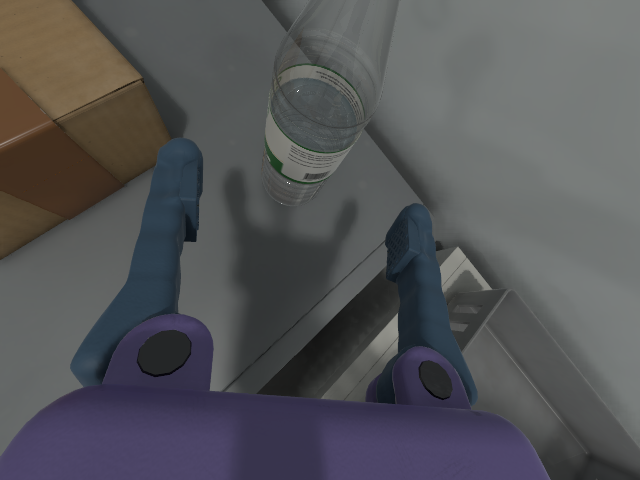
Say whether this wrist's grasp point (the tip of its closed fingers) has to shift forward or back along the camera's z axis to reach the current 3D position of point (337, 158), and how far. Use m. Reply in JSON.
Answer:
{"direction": "forward", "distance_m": 0.041}

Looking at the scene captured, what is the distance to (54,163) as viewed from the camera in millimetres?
160

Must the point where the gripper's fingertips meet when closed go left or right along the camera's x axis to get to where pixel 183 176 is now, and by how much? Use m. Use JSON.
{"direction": "left", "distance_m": 0.045}

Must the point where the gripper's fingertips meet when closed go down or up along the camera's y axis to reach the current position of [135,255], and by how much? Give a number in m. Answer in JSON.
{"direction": "down", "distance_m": 0.027}

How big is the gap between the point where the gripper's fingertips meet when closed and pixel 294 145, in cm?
4.5

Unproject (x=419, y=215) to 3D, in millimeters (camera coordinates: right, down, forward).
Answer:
(50, -12, 128)

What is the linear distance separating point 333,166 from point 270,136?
4.9 centimetres

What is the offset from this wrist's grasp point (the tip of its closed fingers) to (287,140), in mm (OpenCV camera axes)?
(-13, -40, 25)

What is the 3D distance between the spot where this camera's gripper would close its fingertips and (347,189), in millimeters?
162

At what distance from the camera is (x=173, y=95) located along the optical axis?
255 millimetres

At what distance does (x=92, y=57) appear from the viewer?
0.155 m

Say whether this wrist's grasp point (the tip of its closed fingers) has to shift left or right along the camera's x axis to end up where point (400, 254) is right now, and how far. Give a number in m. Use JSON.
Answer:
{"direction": "right", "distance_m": 0.043}

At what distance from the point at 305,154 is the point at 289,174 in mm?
34

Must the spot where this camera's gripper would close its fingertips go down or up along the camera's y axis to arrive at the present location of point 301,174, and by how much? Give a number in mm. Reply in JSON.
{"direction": "up", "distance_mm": 26}

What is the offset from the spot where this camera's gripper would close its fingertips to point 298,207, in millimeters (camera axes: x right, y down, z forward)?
(-16, -12, 134)

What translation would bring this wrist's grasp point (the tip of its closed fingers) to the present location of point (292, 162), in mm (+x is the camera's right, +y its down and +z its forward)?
(-12, -32, 44)

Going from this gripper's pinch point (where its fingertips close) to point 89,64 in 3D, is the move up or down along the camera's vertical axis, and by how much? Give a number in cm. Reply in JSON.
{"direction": "up", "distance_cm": 8.4}

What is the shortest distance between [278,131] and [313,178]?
0.048m

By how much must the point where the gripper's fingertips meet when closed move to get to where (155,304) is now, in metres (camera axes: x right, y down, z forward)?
(-0.032, 0.038, -0.074)

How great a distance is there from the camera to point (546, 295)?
287mm
